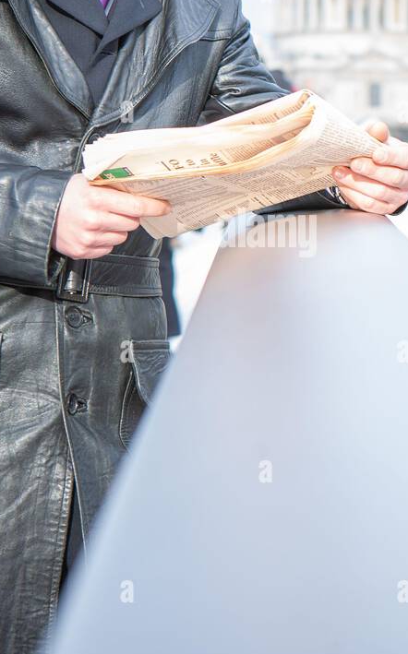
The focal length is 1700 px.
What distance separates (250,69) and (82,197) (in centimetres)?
41

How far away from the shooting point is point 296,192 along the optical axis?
5.44ft

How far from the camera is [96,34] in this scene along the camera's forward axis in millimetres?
1768

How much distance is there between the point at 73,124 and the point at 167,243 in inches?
93.5

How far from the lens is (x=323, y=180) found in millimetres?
1675

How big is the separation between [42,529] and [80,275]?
10.3 inches

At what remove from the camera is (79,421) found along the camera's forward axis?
5.77ft

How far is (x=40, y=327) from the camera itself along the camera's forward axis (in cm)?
174

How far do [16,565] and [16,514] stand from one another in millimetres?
52

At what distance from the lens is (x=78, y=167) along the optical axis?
1.74 metres

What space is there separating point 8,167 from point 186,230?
0.61 ft

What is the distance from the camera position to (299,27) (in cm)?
5916

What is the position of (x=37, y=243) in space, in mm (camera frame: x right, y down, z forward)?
(-159, -80, 1629)

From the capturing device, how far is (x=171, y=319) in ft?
13.6

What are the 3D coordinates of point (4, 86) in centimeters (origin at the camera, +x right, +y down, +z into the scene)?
(-20, -24, 170)

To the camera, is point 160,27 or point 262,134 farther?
point 160,27

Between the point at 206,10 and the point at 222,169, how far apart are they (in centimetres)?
42

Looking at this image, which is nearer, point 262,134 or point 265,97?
point 262,134

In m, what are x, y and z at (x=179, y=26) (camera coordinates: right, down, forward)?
(-0.03, -0.32, 1.82)

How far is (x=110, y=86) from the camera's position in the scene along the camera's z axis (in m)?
1.75

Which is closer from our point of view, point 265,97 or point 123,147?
point 123,147
